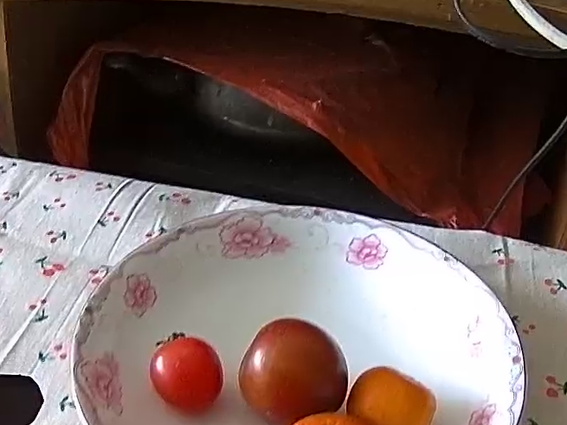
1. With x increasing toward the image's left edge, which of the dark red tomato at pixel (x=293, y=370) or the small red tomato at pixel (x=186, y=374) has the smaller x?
the dark red tomato
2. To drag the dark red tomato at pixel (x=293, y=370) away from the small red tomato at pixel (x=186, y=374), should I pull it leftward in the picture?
no
